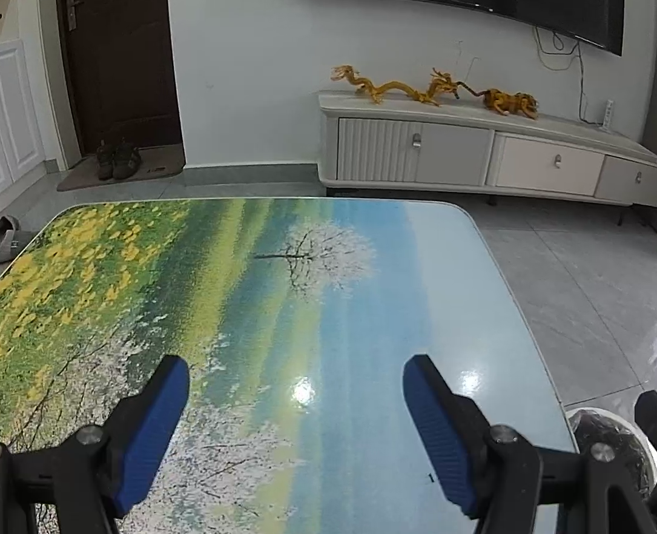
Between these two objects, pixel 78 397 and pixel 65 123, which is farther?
pixel 65 123

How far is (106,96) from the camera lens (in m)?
1.834

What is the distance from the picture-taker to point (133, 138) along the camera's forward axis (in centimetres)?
201.7

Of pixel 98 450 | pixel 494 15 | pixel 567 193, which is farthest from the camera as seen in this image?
pixel 567 193

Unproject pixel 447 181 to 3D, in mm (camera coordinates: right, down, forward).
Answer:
(454, -317, 1330)

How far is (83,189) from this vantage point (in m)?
1.624

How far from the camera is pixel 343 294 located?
0.333 meters

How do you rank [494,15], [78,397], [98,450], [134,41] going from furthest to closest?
[134,41]
[494,15]
[78,397]
[98,450]

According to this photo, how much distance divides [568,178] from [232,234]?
1510 millimetres

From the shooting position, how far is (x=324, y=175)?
4.274ft

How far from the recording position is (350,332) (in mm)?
297

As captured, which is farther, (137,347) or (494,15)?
(494,15)

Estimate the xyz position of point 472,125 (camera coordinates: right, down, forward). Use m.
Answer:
(0.524, -0.501, 1.193)

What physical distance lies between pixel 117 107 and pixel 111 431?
243.2 cm

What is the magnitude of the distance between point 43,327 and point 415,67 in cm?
149.8

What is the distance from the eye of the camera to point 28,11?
121.6cm

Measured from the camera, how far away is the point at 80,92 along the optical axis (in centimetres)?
179.0

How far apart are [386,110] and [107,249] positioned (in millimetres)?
1037

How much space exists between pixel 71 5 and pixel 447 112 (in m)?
2.252

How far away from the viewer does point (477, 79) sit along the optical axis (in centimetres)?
134.8

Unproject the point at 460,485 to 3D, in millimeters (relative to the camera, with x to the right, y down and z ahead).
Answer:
(30, 48, 68)

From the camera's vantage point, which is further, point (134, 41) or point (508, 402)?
point (134, 41)

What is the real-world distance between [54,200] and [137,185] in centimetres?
49.8
